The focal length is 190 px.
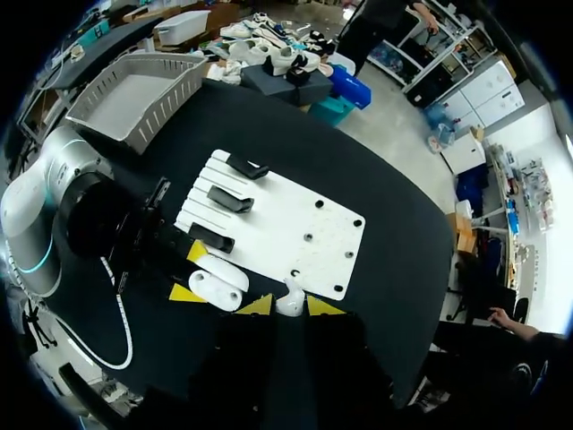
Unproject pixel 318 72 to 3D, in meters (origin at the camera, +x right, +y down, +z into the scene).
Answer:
(0.117, -0.643, 0.596)

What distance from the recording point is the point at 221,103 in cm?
31.6

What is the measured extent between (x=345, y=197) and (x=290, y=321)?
0.24 metres

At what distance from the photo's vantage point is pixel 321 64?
68.8 centimetres

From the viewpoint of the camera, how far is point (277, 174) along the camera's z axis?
0.32 metres

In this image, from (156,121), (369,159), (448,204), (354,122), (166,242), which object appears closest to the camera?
(166,242)

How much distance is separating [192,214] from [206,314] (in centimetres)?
15.6

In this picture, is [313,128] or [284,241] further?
[313,128]

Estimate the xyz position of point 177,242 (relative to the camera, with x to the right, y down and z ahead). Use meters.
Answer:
(-0.102, 0.016, 0.149)

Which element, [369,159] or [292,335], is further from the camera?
[369,159]

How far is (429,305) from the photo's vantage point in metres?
0.37

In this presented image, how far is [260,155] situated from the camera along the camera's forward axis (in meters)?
0.32

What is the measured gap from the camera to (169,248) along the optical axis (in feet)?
0.48

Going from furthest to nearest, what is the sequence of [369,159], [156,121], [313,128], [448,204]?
1. [448,204]
2. [369,159]
3. [313,128]
4. [156,121]

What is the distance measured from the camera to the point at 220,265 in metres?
0.14

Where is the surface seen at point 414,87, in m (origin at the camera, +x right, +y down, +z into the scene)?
(1.836, -2.045, 1.780)

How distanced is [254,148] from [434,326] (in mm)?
647

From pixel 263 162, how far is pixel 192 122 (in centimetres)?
17.3

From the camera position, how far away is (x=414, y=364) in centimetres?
32.9

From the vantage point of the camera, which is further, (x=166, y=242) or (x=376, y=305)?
(x=376, y=305)

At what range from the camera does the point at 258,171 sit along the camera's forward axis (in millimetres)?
271

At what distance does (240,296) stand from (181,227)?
0.17 metres

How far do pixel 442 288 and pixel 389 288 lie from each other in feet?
0.82
